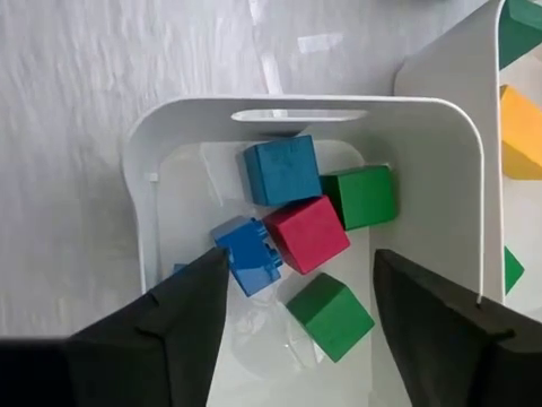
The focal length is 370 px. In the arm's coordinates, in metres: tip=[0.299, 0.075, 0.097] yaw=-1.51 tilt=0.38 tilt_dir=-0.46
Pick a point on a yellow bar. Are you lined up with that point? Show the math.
Yellow bar: pixel (531, 133)
Going straight down, the gripper lands at: (262, 237)
Error right in the image ~ 0.163 m
Error up in the image ~ 0.057 m
Image right, in the arm's axes = (cos(yaw), sin(yaw)) = (cos(-1.51), sin(-1.51)) = (0.061, -0.998)
Image up, in the arm's axes = (-sin(yaw), cos(yaw)) = (0.998, 0.061)
Move = error right * image right + error up * image up = 0.163 * (0.061, -0.998) + 0.057 * (0.998, 0.061) = (0.067, -0.159) m
Target = tip + move = (0.299, 0.075) + (0.067, -0.159) = (0.366, -0.084) m
Length of the move = sqrt(0.067**2 + (-0.159)**2) = 0.173 m
Lined up (within 0.02 m)? 0.173 >= 0.02, so no
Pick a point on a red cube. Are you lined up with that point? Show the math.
Red cube: pixel (305, 235)
Going straight down, the gripper lands at: (262, 237)
Error right in the image ~ 0.021 m
Error up in the image ~ 0.000 m
Image right, in the arm's axes = (cos(yaw), sin(yaw)) = (cos(-1.51), sin(-1.51)) = (0.061, -0.998)
Image up, in the arm's axes = (-sin(yaw), cos(yaw)) = (0.998, 0.061)
Move = error right * image right + error up * image up = 0.021 * (0.061, -0.998) + 0.000 * (0.998, 0.061) = (0.001, -0.021) m
Target = tip + move = (0.299, 0.075) + (0.001, -0.021) = (0.300, 0.054) m
Length of the move = sqrt(0.001**2 + (-0.021)**2) = 0.021 m
Lined up (within 0.02 m)? 0.021 >= 0.02, so no
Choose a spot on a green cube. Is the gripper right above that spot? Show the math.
Green cube: pixel (360, 197)
Going straight down, the gripper lands at: (262, 237)
Error right in the image ~ 0.052 m
Error up in the image ~ 0.019 m
Image right, in the arm's axes = (cos(yaw), sin(yaw)) = (cos(-1.51), sin(-1.51)) = (0.061, -0.998)
Image up, in the arm's axes = (-sin(yaw), cos(yaw)) = (0.998, 0.061)
Move = error right * image right + error up * image up = 0.052 * (0.061, -0.998) + 0.019 * (0.998, 0.061) = (0.022, -0.051) m
Target = tip + move = (0.299, 0.075) + (0.022, -0.051) = (0.321, 0.024) m
Length of the move = sqrt(0.022**2 + (-0.051)**2) = 0.056 m
Lined up (within 0.02 m)? 0.056 >= 0.02, so no
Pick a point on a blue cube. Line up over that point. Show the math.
Blue cube: pixel (282, 170)
Going straight down, the gripper lands at: (262, 237)
Error right in the image ~ 0.010 m
Error up in the image ~ 0.032 m
Image right, in the arm's axes = (cos(yaw), sin(yaw)) = (cos(-1.51), sin(-1.51)) = (0.061, -0.998)
Image up, in the arm's axes = (-sin(yaw), cos(yaw)) = (0.998, 0.061)
Move = error right * image right + error up * image up = 0.010 * (0.061, -0.998) + 0.032 * (0.998, 0.061) = (0.033, -0.008) m
Target = tip + move = (0.299, 0.075) + (0.033, -0.008) = (0.332, 0.067) m
Length of the move = sqrt(0.033**2 + (-0.008)**2) = 0.034 m
Lined up to begin with (within 0.02 m)? 0.034 >= 0.02, so no
